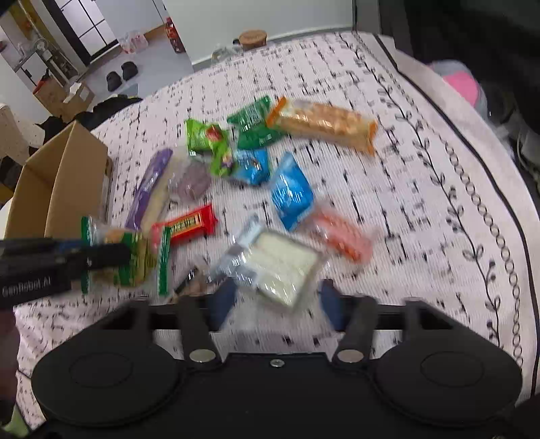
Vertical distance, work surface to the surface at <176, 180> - 2 cm
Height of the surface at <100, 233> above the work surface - 8 cm
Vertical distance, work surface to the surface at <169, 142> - 0 cm
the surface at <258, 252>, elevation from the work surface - 2 cm
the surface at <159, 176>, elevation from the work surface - 2 cm
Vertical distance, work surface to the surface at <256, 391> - 14 cm
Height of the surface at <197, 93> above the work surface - 0 cm
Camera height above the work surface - 19 cm
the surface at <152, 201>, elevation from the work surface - 2 cm
